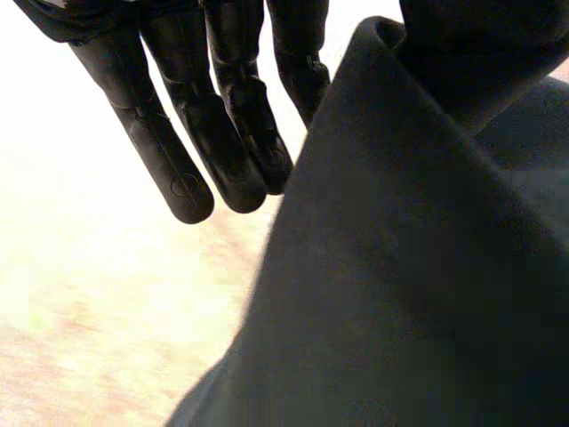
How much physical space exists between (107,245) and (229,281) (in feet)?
0.73

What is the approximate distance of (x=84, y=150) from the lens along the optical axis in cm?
63.4

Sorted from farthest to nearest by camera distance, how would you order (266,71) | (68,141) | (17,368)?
(266,71)
(68,141)
(17,368)

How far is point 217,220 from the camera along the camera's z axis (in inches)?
26.34

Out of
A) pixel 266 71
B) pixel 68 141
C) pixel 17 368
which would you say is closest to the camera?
pixel 17 368

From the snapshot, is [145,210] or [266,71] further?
[266,71]

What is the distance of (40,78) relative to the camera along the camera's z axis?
64.6cm

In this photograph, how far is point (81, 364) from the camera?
0.55m

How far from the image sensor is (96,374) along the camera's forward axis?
21.63 inches

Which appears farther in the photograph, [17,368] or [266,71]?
[266,71]

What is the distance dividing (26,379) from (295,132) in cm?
64.5

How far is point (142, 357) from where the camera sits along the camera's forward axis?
0.57m

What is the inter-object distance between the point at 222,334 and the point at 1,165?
0.48m

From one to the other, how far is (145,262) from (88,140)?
25.2 cm

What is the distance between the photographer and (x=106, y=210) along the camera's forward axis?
0.62 metres

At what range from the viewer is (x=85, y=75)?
673 millimetres

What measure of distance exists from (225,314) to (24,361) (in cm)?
31.0

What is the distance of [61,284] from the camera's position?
56.9 centimetres

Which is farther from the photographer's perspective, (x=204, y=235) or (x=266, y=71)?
(x=266, y=71)

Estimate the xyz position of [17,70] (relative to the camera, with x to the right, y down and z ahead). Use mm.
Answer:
(-494, -269, 638)

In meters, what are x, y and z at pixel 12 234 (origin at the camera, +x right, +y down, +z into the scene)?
(-0.449, 0.029, 0.567)

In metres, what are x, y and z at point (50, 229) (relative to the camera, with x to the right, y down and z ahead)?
(-0.398, 0.021, 0.585)

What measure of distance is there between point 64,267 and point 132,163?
21.6 cm
